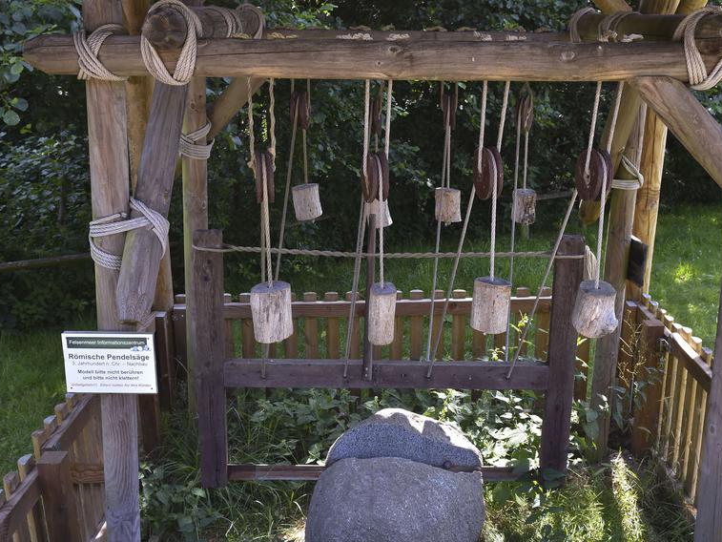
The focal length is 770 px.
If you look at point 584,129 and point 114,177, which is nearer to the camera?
point 114,177

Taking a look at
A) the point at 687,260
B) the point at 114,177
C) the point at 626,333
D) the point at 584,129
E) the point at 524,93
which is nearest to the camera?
the point at 114,177

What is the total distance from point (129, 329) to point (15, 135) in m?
6.28

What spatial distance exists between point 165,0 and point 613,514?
3.19 m

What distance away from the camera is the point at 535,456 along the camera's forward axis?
4434 mm

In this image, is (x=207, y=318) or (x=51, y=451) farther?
(x=207, y=318)

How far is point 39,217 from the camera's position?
7318 millimetres

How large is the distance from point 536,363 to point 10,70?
126 inches

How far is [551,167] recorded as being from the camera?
31.8ft

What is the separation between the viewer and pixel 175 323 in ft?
16.0

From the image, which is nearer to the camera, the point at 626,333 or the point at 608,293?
the point at 608,293

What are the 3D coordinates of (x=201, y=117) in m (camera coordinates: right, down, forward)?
(-0.88, -0.84, 4.24)

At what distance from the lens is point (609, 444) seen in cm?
469

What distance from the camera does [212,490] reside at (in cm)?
417

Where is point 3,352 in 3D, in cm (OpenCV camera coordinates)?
(-289, 66, 625)

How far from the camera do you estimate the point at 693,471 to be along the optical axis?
395 cm

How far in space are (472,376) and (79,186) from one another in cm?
496

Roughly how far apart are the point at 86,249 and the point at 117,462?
14.5 feet

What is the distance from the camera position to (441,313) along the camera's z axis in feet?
17.2

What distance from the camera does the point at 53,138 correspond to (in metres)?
7.39

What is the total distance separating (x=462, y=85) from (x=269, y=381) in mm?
3963

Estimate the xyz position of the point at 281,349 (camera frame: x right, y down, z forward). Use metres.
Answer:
(-0.56, 0.56, 5.46)

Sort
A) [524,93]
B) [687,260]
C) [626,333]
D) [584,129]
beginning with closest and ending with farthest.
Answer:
[524,93], [626,333], [687,260], [584,129]
